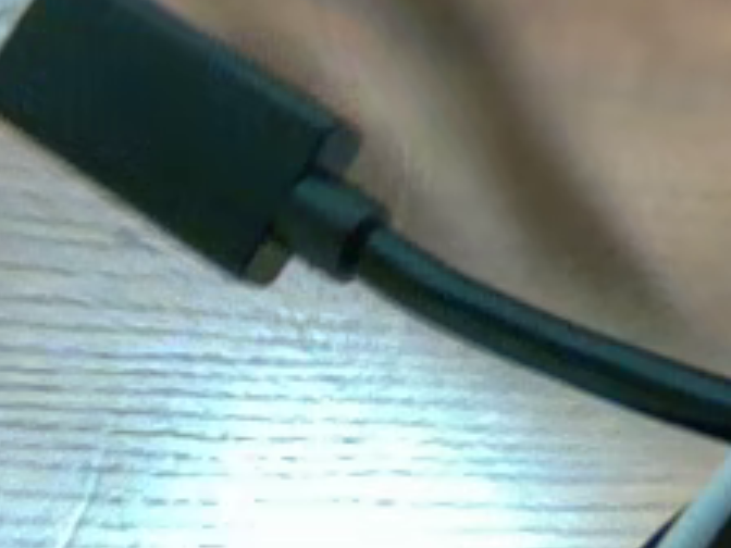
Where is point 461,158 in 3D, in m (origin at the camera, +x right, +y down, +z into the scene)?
(0.017, -0.020, 0.182)

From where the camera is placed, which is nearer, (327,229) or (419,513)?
(327,229)

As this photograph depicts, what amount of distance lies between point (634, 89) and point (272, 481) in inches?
3.70

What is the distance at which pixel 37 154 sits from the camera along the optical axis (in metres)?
0.179

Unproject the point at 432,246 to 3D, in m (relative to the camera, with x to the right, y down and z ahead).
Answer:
(0.012, -0.005, 0.186)

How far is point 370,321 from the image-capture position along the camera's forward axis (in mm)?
188

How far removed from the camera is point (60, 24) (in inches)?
6.67

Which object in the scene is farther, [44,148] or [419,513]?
[419,513]

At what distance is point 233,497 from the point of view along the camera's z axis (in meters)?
0.194

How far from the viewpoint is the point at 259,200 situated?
17.5 cm

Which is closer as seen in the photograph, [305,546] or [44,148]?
[44,148]

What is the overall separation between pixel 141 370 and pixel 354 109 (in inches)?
2.22

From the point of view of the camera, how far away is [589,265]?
18.8 centimetres

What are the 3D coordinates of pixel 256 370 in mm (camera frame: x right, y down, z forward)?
(-18, 17, 189)

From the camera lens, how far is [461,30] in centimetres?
17.7

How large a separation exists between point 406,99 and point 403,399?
53 mm

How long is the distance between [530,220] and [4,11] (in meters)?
0.088

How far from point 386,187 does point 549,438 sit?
5.6 centimetres

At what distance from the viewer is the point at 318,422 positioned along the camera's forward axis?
0.192 metres

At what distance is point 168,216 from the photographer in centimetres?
17.7

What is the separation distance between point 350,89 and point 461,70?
0.019 m
